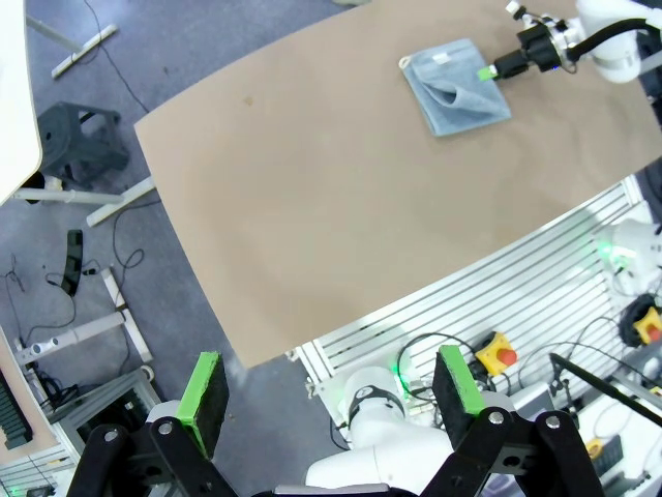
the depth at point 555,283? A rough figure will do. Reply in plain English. Roughly 33 inches from the viewpoint.
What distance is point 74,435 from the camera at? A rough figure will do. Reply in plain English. Roughly 40 inches from the viewpoint.
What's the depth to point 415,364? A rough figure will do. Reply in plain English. Estimated at 34 inches.
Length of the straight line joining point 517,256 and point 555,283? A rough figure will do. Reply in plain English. Around 5 inches, point to point.
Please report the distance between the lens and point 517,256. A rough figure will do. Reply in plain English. It's 33 inches away.
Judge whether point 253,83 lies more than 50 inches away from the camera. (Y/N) N.
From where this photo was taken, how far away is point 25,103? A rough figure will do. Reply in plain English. About 30 inches from the camera.
